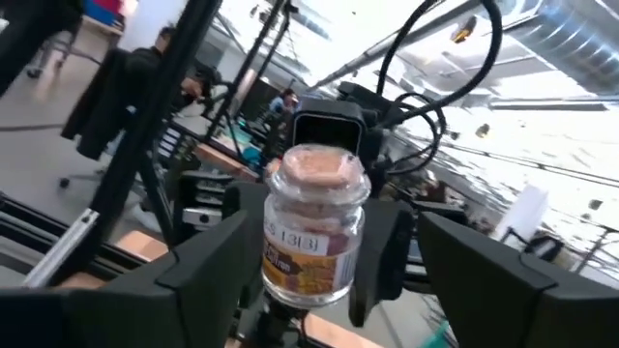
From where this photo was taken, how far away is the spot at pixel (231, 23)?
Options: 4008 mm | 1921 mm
4008 mm
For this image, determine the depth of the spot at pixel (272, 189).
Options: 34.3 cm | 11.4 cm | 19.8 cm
11.4 cm
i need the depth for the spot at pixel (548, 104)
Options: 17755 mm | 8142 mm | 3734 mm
3734 mm
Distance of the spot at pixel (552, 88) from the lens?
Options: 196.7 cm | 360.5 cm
360.5 cm
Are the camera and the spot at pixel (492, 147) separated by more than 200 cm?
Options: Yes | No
Yes
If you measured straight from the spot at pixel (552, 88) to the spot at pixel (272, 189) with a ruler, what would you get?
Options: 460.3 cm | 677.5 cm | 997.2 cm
460.3 cm
